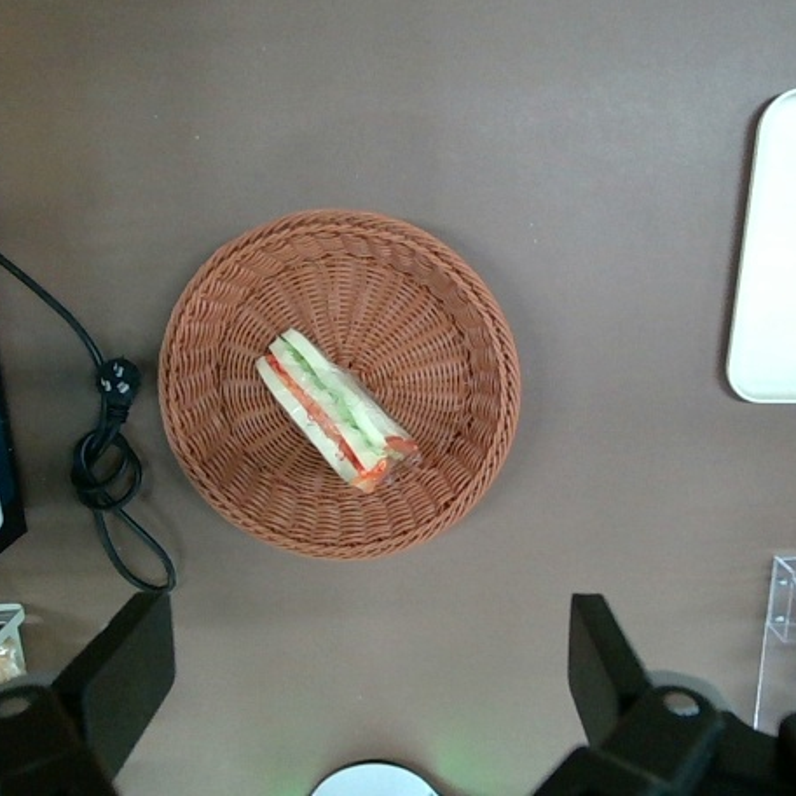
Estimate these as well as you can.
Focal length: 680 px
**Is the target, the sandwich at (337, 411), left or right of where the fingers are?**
Easy: left.

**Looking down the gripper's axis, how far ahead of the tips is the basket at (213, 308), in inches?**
15.7 in forward.

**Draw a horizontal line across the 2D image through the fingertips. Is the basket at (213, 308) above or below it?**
In the 2D image, the basket at (213, 308) is above the fingertips.

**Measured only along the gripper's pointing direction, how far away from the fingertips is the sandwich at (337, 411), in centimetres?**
34.7 cm ahead.

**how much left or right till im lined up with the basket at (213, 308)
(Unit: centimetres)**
15.8 cm to the left, roughly.

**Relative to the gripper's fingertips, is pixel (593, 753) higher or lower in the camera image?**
Pixel (593, 753) is lower in the camera image.

